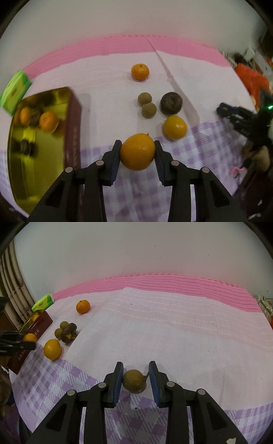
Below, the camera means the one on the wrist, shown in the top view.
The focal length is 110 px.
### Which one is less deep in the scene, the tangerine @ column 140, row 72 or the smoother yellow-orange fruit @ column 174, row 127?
smoother yellow-orange fruit

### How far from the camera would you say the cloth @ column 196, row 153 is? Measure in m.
0.164

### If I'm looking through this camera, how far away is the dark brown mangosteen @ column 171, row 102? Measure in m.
0.175

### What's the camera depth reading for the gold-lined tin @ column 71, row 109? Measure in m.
0.136

